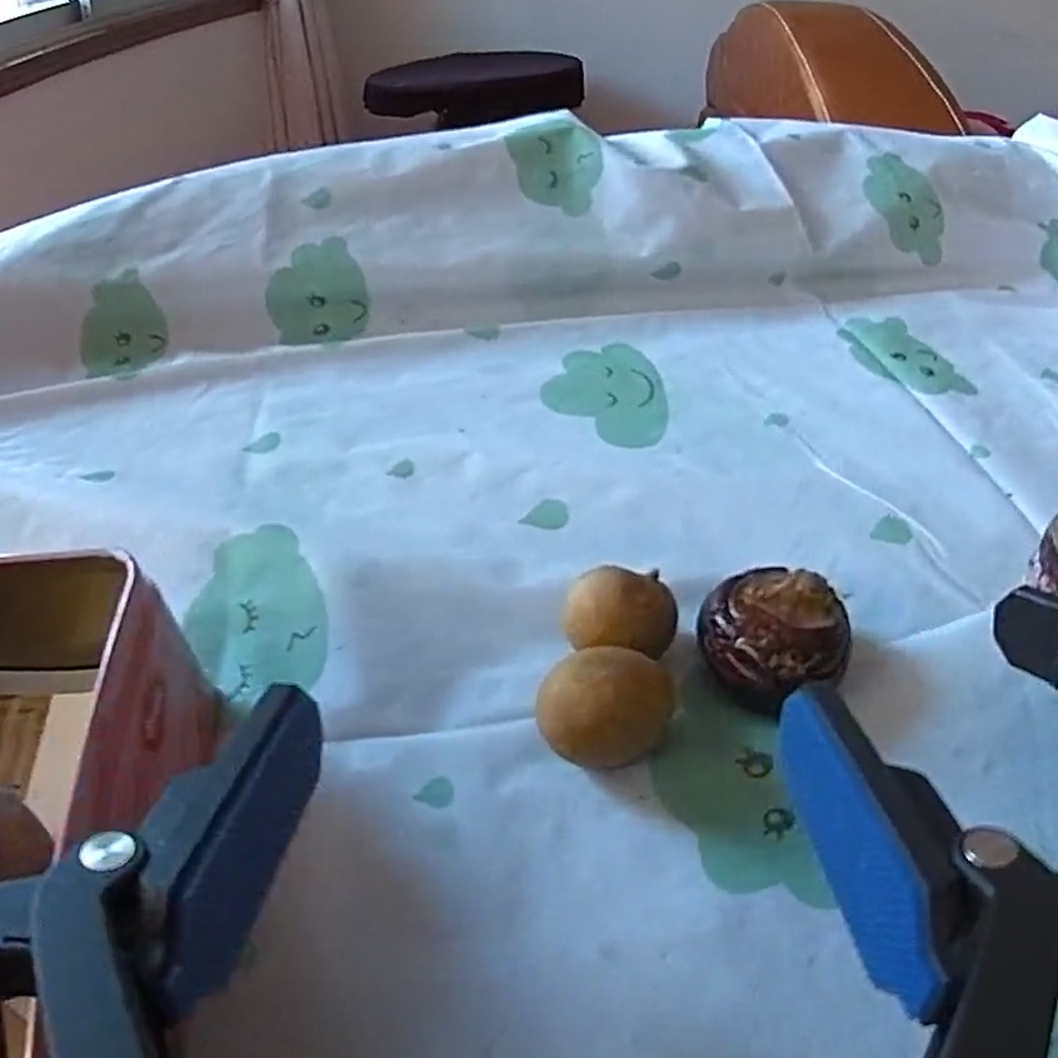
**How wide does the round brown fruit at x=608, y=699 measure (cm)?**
2.9

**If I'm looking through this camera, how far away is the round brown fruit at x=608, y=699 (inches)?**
5.9

